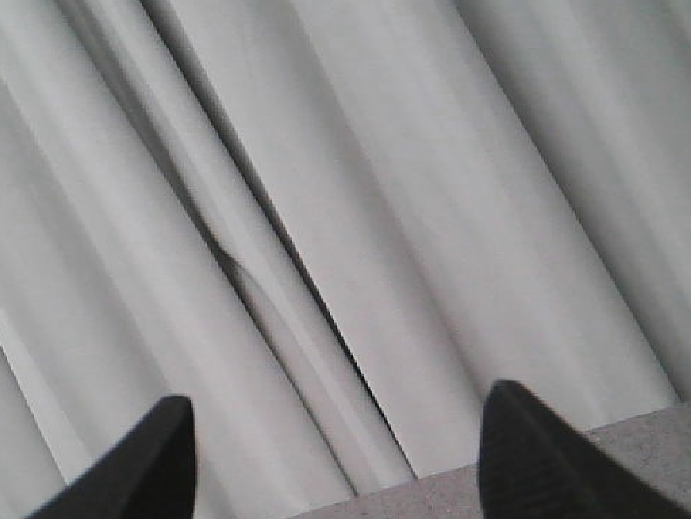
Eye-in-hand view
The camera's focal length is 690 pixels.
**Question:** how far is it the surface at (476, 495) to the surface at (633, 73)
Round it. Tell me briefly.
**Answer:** 39 cm

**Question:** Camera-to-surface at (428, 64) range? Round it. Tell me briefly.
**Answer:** Roughly 61 cm.

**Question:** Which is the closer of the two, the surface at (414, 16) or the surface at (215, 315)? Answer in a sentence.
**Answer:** The surface at (414, 16) is closer to the camera.

